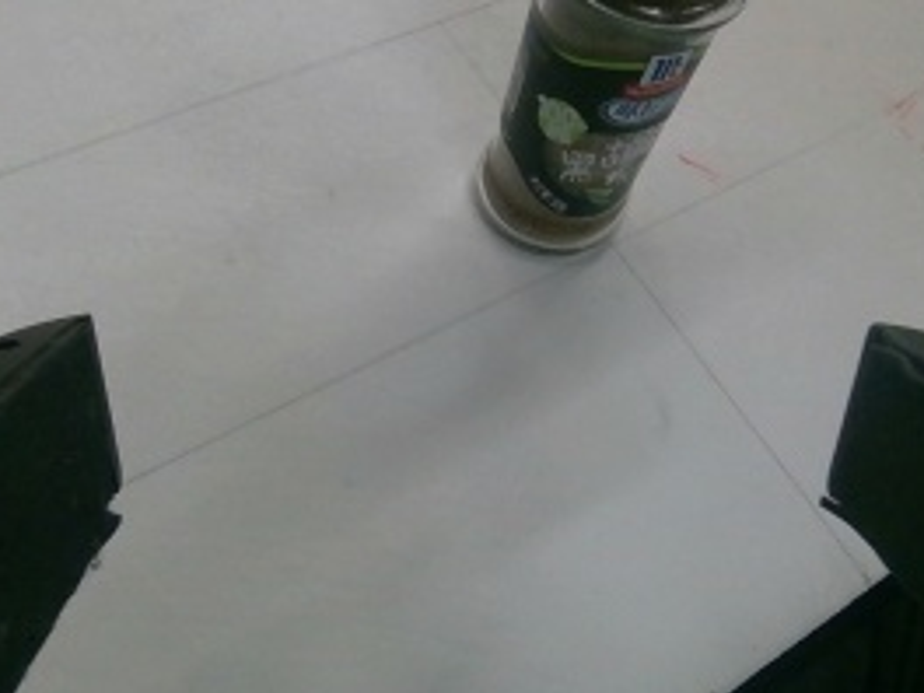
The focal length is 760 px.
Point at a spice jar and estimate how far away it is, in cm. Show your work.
Location: (596, 120)
Edges: (517, 56), (656, 138)
Span in pixels = √((656 - 517)² + (138 - 56)²) = 161 px
True span ≈ 3.5 cm
Distance = focal length · true span / span in pixels = 760 · 3.5 / 161 = 16.5 cm
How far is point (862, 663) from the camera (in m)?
0.172
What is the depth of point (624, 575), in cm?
17.5
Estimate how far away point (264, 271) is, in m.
0.195
